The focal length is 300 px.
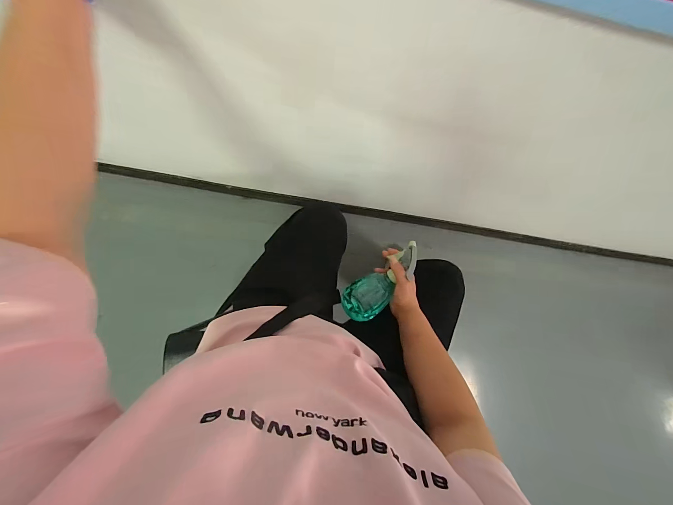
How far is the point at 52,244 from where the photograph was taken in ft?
0.92

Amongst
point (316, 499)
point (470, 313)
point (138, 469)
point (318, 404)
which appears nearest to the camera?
point (138, 469)

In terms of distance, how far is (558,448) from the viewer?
1218 mm

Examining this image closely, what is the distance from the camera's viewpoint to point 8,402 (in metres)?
0.16

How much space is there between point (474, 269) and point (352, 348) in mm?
1144

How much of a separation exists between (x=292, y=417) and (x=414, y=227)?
1022 mm

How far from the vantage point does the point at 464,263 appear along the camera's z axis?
4.670 ft

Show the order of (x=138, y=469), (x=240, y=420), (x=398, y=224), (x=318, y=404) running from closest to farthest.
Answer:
(x=138, y=469) → (x=240, y=420) → (x=318, y=404) → (x=398, y=224)

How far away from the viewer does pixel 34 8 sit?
241mm

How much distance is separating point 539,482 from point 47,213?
6.066ft

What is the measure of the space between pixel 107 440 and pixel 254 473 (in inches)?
3.78

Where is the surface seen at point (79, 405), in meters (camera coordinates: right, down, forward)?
(-0.167, 0.099, 0.192)

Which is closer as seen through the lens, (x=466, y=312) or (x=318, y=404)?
(x=318, y=404)

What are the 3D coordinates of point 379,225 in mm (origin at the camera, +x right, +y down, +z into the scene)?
(176, -110, 1197)

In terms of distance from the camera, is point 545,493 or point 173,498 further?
point 545,493

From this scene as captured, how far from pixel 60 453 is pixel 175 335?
22.08 inches

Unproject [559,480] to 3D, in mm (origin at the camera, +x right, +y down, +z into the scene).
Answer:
(909, 926, 1203)

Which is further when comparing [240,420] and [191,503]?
[240,420]

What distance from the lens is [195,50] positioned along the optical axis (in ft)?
1.80

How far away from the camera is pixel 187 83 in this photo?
1.951ft

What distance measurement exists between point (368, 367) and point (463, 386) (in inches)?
6.17

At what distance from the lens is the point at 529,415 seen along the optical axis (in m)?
1.34

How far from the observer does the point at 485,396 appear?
146.0 cm
